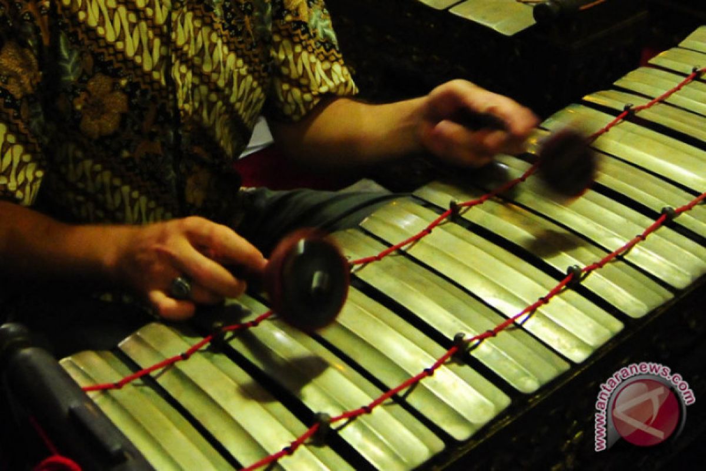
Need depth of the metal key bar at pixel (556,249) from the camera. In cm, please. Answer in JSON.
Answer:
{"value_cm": 96.0}
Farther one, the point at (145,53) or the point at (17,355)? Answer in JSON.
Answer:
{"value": "point at (145,53)"}
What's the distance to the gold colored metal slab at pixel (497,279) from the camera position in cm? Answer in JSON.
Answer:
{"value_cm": 93.3}
